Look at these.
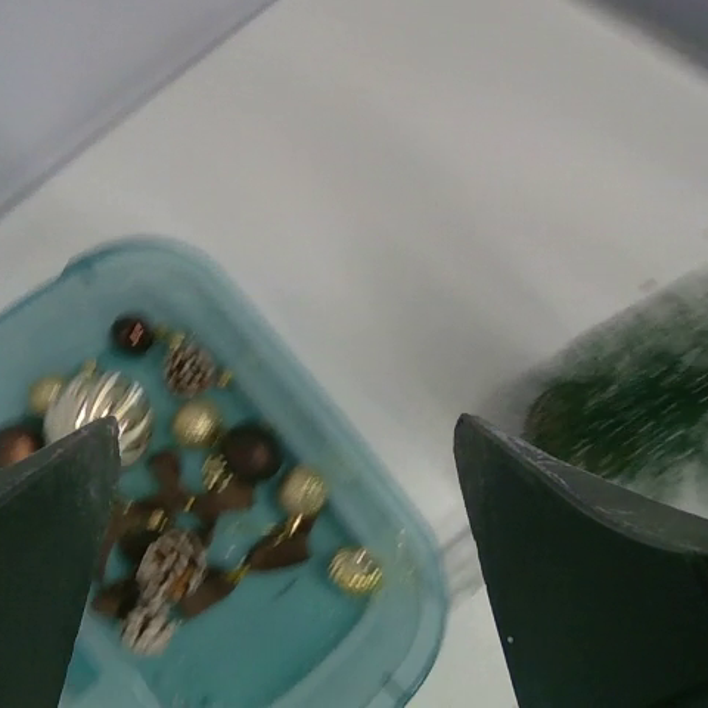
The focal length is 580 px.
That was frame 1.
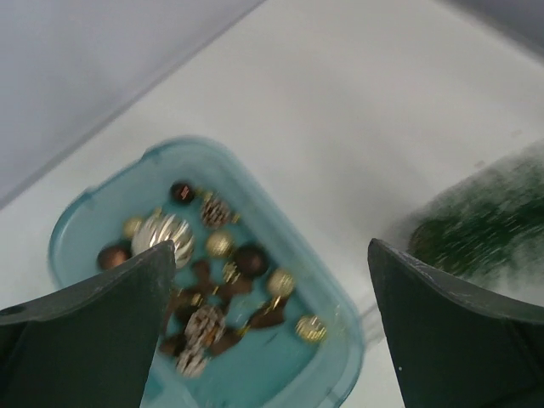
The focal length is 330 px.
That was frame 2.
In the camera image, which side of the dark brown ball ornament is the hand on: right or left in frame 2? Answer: right
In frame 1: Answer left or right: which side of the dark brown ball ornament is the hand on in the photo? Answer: right
